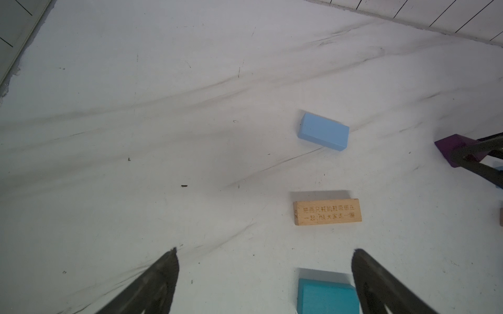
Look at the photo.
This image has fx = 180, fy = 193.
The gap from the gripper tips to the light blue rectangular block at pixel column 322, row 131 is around 169mm.
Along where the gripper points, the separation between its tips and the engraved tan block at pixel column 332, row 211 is 87mm.
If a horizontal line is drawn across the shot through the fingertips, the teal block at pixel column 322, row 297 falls below it.
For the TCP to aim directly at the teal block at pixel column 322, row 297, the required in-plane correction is 65mm to the right and 107mm down.
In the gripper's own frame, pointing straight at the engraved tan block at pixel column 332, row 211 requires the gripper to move down.
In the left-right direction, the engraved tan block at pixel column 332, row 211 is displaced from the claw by 84mm to the right.
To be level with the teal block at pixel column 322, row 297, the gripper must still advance 35mm.
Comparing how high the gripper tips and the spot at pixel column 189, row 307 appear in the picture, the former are higher.
